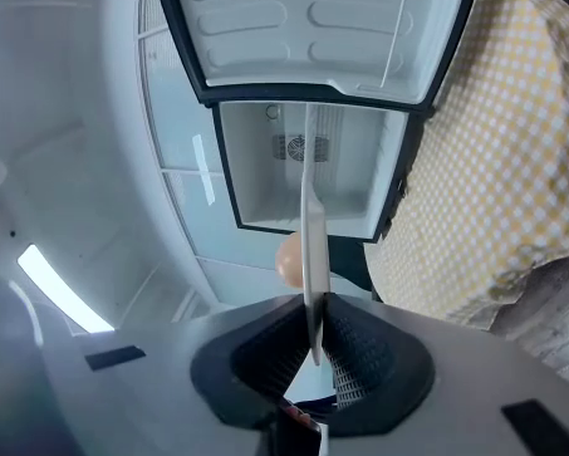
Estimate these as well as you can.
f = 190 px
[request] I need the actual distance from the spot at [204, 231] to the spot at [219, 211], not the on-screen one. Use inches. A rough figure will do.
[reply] 15 inches
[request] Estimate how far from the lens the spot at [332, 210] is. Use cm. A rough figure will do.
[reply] 64 centimeters
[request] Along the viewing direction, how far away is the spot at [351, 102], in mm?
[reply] 282 millimeters
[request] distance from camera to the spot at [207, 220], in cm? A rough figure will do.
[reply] 182 centimeters
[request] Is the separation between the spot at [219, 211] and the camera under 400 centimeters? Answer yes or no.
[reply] yes
